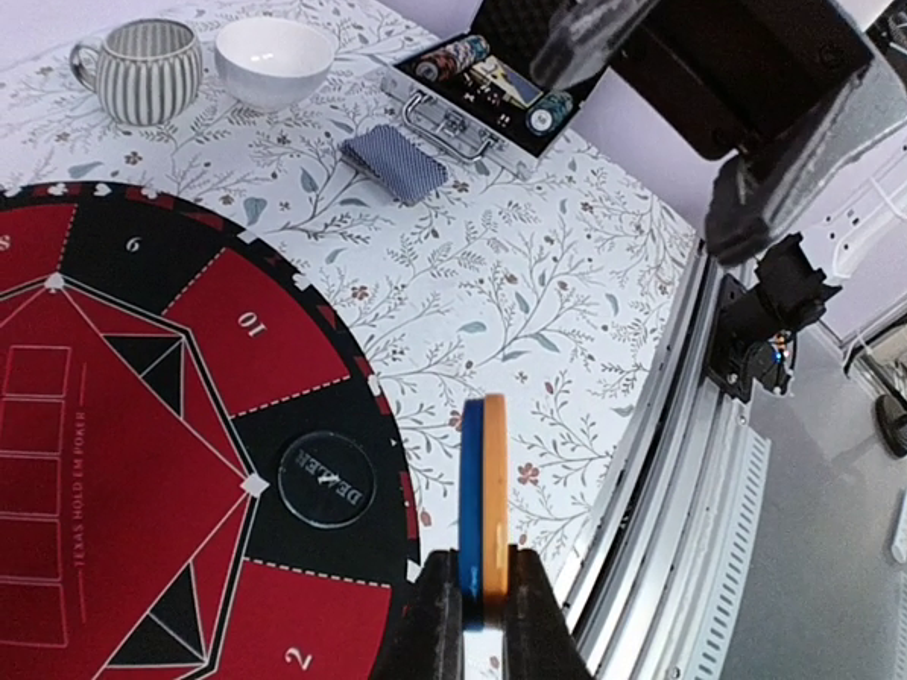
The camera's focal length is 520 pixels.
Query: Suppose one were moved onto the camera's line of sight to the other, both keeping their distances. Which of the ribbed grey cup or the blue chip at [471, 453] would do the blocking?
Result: the blue chip
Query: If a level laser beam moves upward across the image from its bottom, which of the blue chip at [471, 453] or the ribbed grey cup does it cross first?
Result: the blue chip
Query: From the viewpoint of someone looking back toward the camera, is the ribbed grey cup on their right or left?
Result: right
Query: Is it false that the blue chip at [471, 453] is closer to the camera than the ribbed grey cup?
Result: no
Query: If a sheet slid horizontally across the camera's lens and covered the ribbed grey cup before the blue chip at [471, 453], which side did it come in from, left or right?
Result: left
